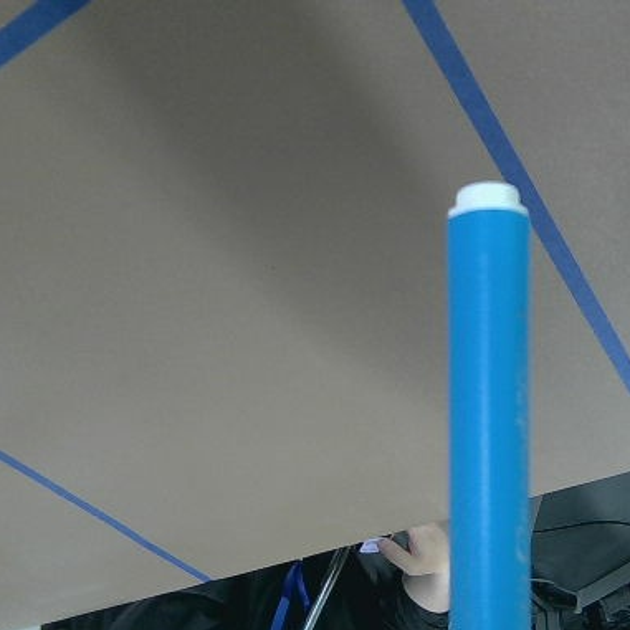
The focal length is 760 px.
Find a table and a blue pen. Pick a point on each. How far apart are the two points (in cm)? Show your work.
Table: pixel (192, 331), depth ~ 42.3 cm
Blue pen: pixel (488, 465), depth ~ 11.6 cm
Gap across the image ~ 14.5 cm
Depth gap = 42.3 - 11.6 = 30.7 cm
Straight-line distance = sqrt(gap across the image**2 + depth gap**2) = sqrt(14.5**2 + 30.7**2) = 34.0 cm
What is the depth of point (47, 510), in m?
0.587
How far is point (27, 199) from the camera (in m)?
0.354
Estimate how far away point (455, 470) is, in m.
0.120
